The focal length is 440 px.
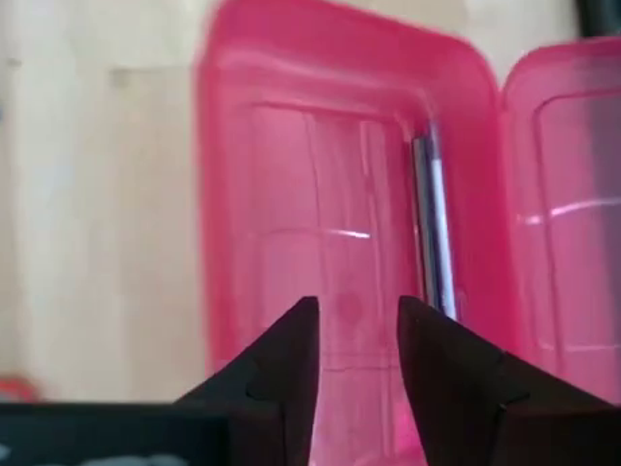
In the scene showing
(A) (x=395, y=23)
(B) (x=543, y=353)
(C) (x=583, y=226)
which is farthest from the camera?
(C) (x=583, y=226)

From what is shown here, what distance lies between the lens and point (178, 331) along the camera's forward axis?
212 millimetres

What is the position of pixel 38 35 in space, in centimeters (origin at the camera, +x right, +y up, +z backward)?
(-13.7, 9.9, -21.9)

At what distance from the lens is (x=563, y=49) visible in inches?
8.08

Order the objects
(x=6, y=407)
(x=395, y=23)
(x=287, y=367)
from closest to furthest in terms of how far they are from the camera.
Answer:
(x=6, y=407) < (x=287, y=367) < (x=395, y=23)

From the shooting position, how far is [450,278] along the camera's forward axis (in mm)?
214

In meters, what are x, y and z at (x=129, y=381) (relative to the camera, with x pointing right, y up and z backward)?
(-0.087, -0.071, -0.208)

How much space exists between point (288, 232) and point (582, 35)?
7.64 inches

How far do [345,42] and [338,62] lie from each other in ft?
0.051

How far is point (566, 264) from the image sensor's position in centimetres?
22.0

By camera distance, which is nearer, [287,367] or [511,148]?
[287,367]

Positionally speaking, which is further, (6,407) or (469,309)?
(469,309)

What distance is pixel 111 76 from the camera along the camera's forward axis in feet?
0.722

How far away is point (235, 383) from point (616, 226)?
23.3 centimetres

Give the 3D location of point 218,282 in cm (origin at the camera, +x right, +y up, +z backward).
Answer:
(-4.5, -2.4, -21.5)

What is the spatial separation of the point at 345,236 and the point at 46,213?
14.7 centimetres

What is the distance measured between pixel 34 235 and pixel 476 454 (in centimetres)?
21.8

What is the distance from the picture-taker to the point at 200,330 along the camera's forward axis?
0.212 metres

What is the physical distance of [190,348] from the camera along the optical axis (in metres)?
0.211

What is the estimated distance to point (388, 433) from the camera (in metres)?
0.202

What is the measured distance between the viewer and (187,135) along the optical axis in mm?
220

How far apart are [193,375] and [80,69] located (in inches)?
6.39
